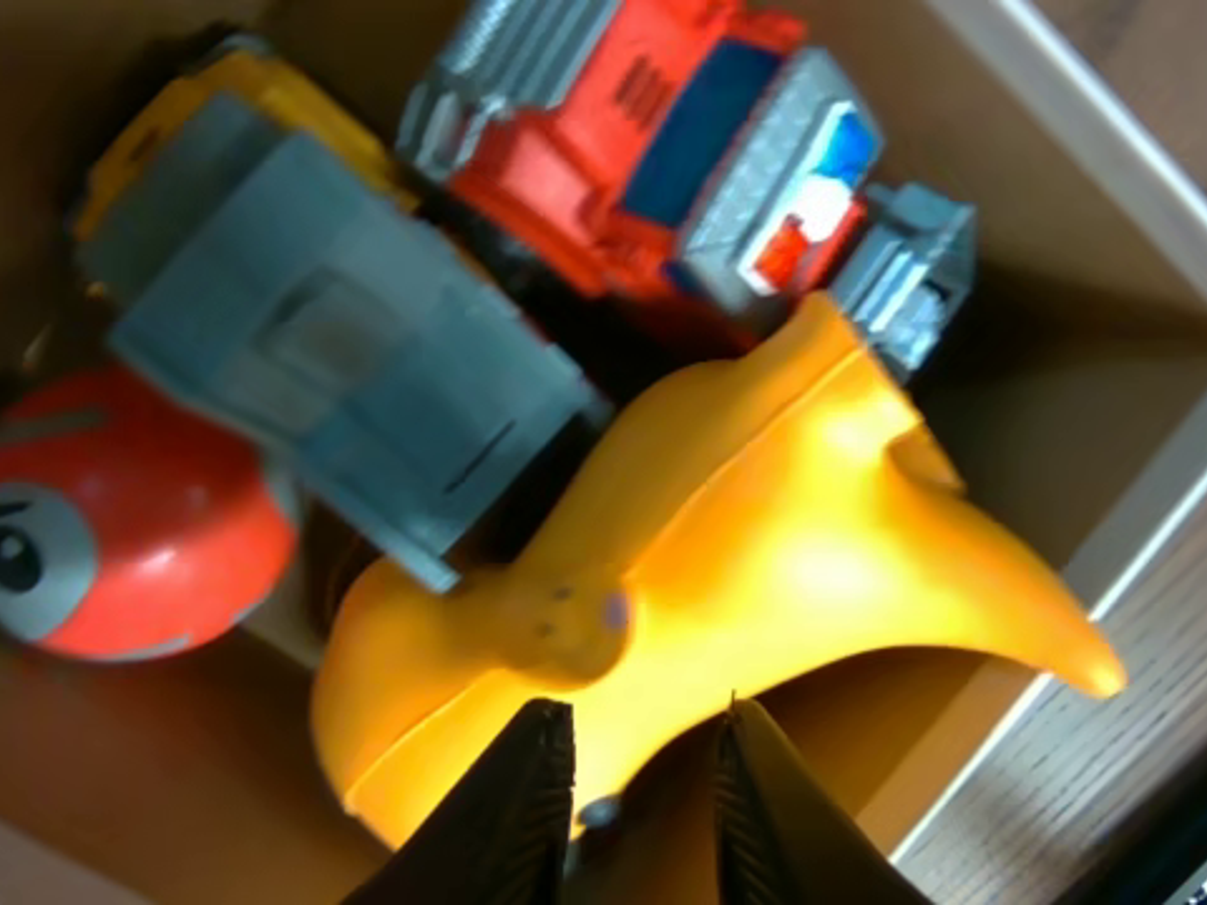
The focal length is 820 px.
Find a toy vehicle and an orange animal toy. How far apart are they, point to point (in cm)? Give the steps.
Toy vehicle: pixel (315, 323), depth ≈ 12.9 cm
Orange animal toy: pixel (763, 544), depth ≈ 12.7 cm
Gap across the image ≈ 7.9 cm
Depth gap = 12.9 − 12.7 = 0.2 cm
Straight-line distance = √(gap across the image² + depth gap²) = √(7.9² + 0.2²) = 7.9 cm
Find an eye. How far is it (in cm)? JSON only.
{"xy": [26, 549], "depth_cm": 13.8}
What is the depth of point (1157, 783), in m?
0.262
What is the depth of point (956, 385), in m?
0.198
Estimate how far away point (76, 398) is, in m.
0.146
